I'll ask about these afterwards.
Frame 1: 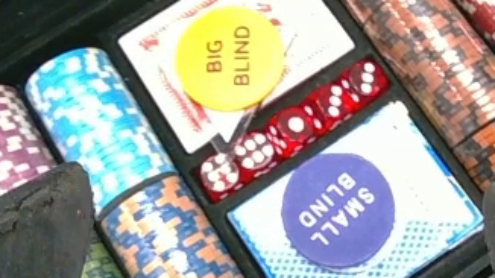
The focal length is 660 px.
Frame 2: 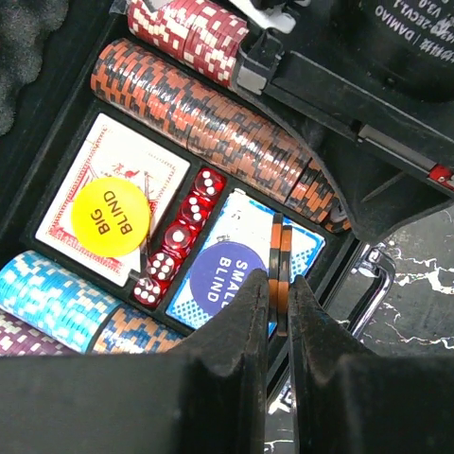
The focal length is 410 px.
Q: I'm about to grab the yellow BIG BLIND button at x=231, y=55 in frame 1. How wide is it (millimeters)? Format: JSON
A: {"value_mm": 48}
